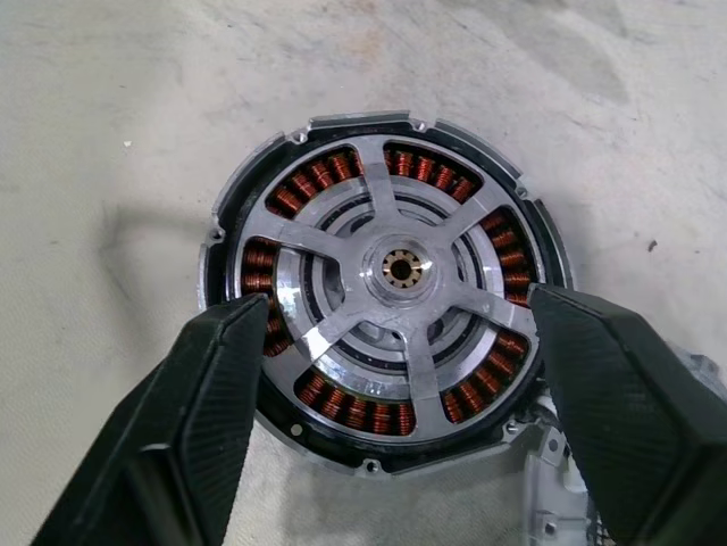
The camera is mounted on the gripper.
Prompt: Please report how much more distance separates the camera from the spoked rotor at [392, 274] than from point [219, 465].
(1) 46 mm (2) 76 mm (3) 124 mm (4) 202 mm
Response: 1

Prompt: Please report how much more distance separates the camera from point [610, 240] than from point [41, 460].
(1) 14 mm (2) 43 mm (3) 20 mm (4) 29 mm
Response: 2

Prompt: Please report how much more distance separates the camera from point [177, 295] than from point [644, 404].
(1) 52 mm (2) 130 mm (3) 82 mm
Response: 1

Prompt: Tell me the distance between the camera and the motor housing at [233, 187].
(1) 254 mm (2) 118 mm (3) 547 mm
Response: 2

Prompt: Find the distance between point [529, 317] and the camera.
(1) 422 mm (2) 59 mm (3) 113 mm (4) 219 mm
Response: 3

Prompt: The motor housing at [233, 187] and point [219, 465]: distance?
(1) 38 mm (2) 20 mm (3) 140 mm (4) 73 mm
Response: 4

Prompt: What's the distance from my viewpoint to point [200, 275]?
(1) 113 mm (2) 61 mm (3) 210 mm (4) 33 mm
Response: 1

